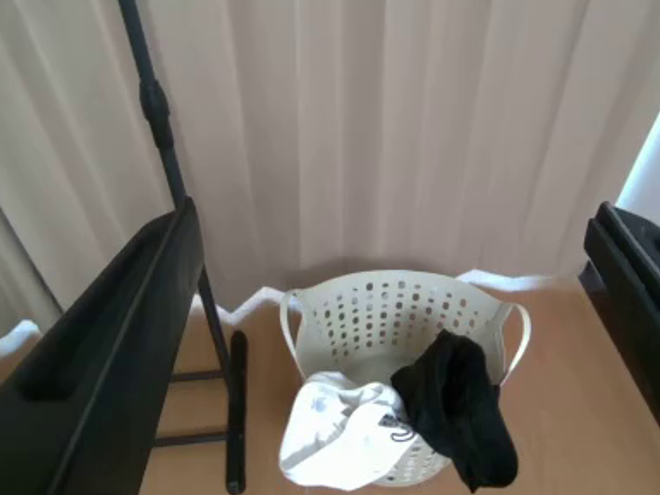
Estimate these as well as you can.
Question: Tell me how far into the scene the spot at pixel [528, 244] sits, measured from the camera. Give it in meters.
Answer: 1.48 m.

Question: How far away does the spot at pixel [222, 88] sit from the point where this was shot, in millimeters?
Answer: 1081 mm.

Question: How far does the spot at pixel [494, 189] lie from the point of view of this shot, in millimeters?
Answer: 1312 mm.

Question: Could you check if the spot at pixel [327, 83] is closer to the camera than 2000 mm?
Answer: Yep.

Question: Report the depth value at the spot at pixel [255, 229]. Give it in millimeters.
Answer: 1365 mm.

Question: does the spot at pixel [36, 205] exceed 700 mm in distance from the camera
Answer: Yep.

